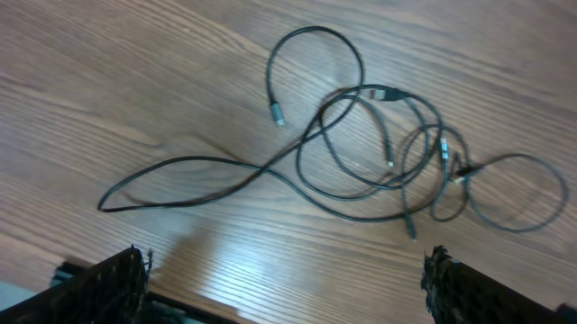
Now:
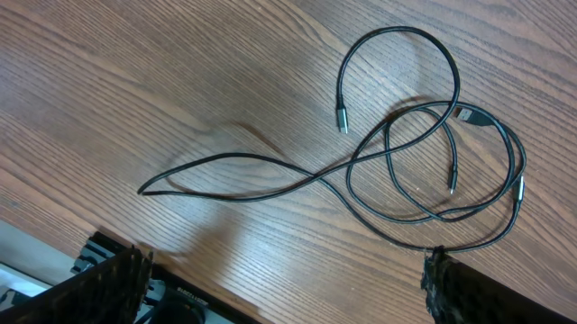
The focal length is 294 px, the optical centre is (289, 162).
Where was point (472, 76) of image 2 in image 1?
[378, 60]
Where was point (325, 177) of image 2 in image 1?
[271, 168]
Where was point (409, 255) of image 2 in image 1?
[365, 228]
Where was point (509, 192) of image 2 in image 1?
[436, 154]
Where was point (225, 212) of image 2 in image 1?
[188, 219]
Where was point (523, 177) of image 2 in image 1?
[444, 139]
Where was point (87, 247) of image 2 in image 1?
[55, 277]
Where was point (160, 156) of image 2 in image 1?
[117, 175]
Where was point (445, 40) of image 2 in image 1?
[349, 34]
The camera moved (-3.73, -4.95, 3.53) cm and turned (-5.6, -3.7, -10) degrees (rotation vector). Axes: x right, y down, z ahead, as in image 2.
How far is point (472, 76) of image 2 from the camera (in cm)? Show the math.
Match in image 1: (378, 60)
Lens distortion: small
Corrected for the turn = (378, 60) rotated by (5.6, 3.7, 10) degrees = (423, 44)
Parallax in x = 423 - 472 = -49 px
Pixels from centre = 423 - 289 = 134 px
Depth = (focal length × move right - pixels from centre × move ahead) / parallax = (294 × (-3.73) - 134 × 3.53) / (-49) = (-1096.62 - 473.02) / (-49) = -1569.64 / (-49) = 32.0 cm
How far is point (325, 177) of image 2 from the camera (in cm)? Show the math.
Match in image 1: (271, 168)
Lens distortion: small
Corrected for the turn = (271, 168) rotated by (5.6, 3.7, 10) degrees = (292, 138)
Parallax in y = 138 - 177 = -39 px
Pixels from centre = 138 - 162 = -24 px
Depth = (focal length × move down - pixels from centre × move ahead) / parallax = (294 × (-4.95) - (-24) × 3.53) / (-39) = (-1455.3 - (-84.72)) / (-39) = -1370.58 / (-39) = 35.1 cm
